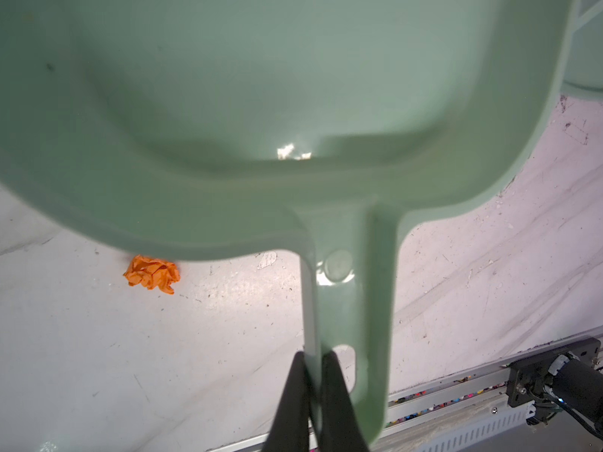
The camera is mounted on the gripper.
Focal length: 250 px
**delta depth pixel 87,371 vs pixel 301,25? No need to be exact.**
Around 138 millimeters, I think.

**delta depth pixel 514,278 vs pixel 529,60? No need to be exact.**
Around 245 millimeters, I think.

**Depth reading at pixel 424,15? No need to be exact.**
The camera is 78 millimeters from pixel 424,15.

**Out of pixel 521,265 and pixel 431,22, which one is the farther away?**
Pixel 521,265 is the more distant one.

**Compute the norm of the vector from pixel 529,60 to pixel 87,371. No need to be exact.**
Somewhere around 309 millimeters.

